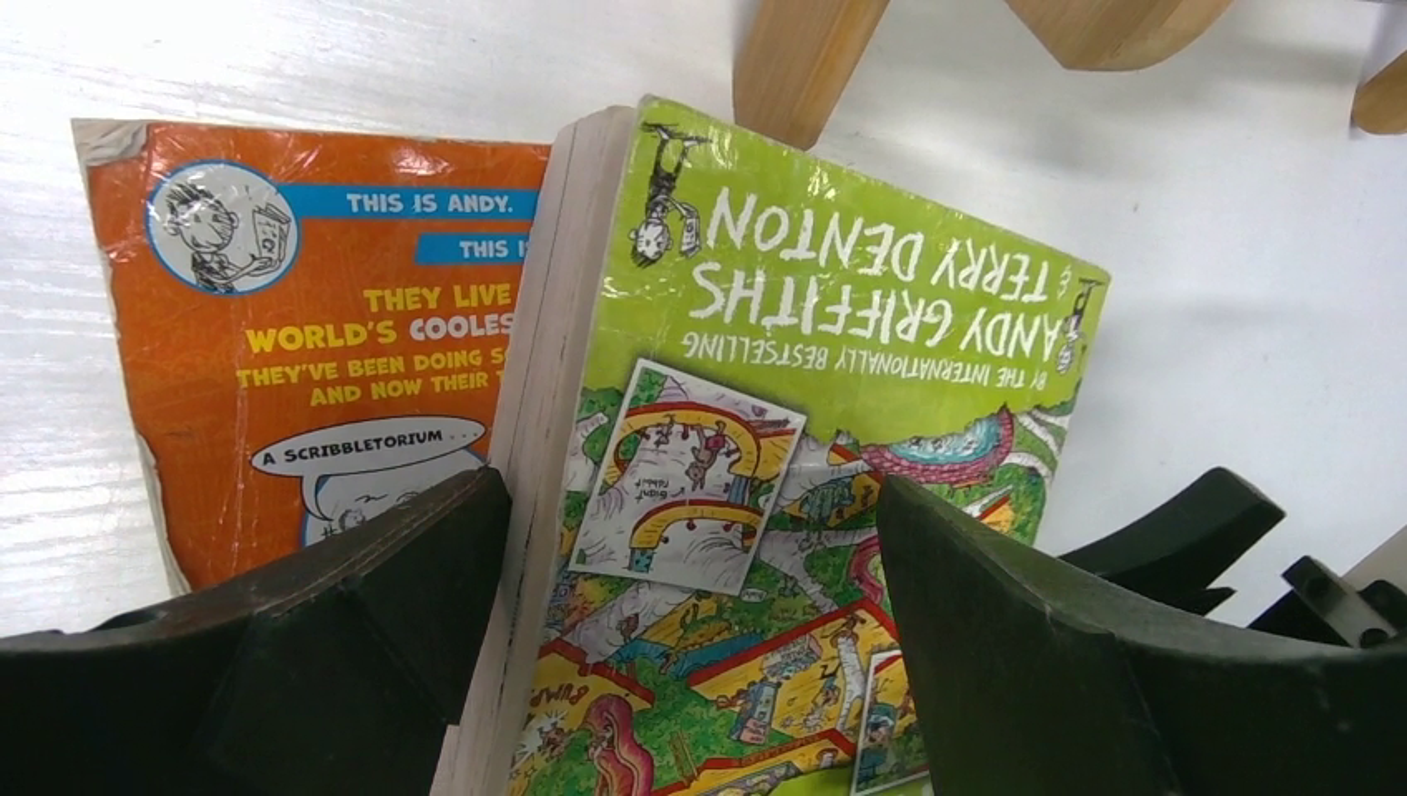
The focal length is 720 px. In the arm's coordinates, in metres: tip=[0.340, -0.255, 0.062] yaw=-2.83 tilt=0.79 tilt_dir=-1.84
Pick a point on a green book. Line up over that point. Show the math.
Green book: at (793, 335)
Going straight down, the gripper lands at: (690, 485)
Error right in the image ≈ 0.013 m
Error up in the image ≈ 0.033 m
Image right, in the arm's axes = (cos(yaw), sin(yaw)) = (cos(-2.83), sin(-2.83)) = (-0.952, -0.307)
Image up, in the arm's axes = (-sin(yaw), cos(yaw)) = (0.307, -0.952)
Move = error right · image right + error up · image up = 0.013 · (-0.952, -0.307) + 0.033 · (0.307, -0.952) = (-0.002, -0.035) m
Target = tip + move = (0.340, -0.255) + (-0.002, -0.035) = (0.338, -0.290) m
Distance to move = √((-0.002)² + (-0.035)²) = 0.035 m
Already lined up (within 0.02 m)? 0.035 ≥ 0.02, so no
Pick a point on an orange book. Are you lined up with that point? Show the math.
Orange book: at (314, 249)
Going straight down, the gripper lands at: (690, 485)
Error right in the image ≈ -0.063 m
Error up in the image ≈ 0.048 m
Image right, in the arm's axes = (cos(yaw), sin(yaw)) = (cos(-2.83), sin(-2.83)) = (-0.952, -0.307)
Image up, in the arm's axes = (-sin(yaw), cos(yaw)) = (0.307, -0.952)
Move = error right · image right + error up · image up = -0.063 · (-0.952, -0.307) + 0.048 · (0.307, -0.952) = (0.075, -0.026) m
Target = tip + move = (0.340, -0.255) + (0.075, -0.026) = (0.415, -0.281) m
Distance to move = √(0.075² + (-0.026)²) = 0.079 m
Lined up (within 0.02 m)? 0.079 ≥ 0.02, so no
